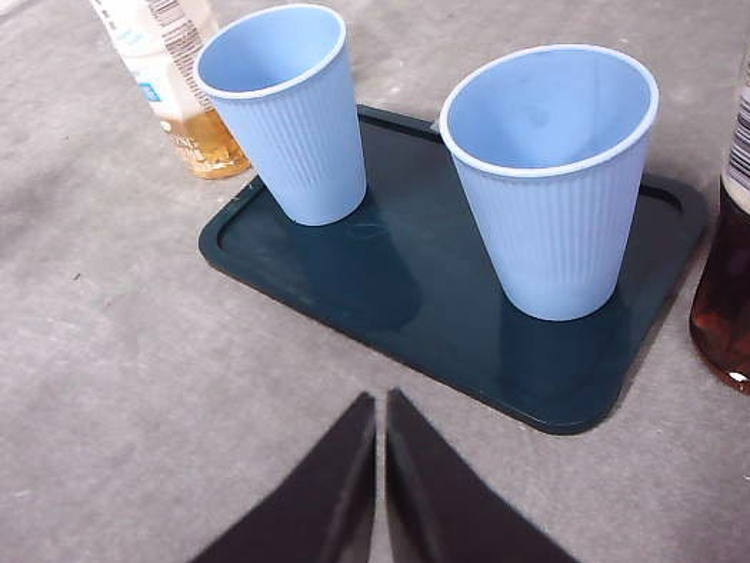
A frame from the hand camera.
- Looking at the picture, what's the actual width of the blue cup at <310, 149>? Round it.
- Around 7 cm.
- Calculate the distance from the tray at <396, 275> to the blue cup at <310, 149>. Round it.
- Around 8 cm.
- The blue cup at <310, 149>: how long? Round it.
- Around 12 cm.
